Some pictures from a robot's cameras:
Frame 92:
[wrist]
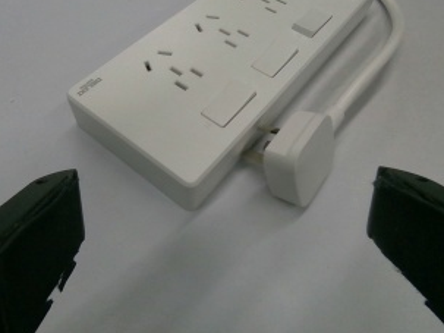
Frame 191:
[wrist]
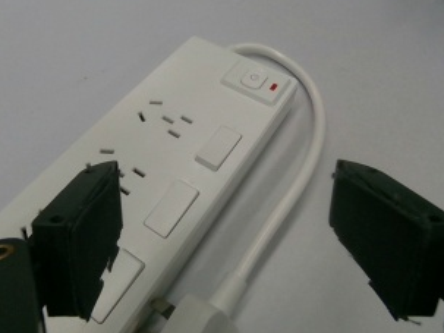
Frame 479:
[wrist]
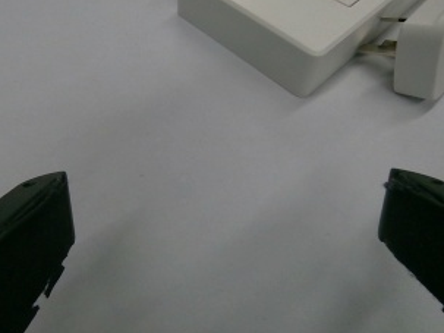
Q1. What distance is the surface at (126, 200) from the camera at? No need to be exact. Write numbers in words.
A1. One hundred eighteen millimetres.

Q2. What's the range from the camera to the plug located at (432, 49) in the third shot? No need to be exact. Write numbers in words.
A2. One hundred twenty-seven millimetres.

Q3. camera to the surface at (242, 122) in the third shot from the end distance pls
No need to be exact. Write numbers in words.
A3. One hundred fifty-six millimetres.

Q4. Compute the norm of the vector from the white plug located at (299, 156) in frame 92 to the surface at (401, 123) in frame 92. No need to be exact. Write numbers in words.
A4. Ninety-seven millimetres.

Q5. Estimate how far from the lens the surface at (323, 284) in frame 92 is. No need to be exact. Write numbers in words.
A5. One hundred forty-four millimetres.

